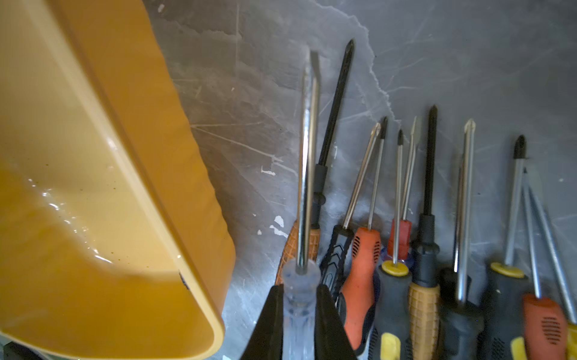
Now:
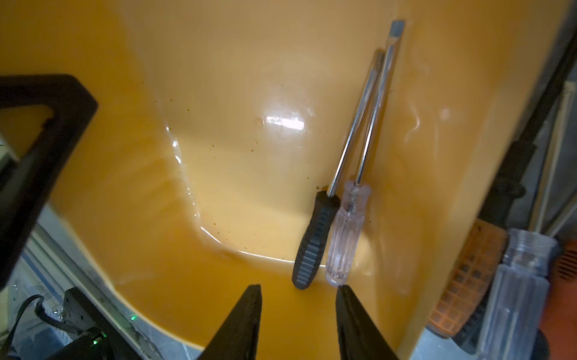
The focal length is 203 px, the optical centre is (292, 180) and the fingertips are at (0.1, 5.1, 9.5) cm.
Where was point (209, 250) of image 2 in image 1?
[114, 276]
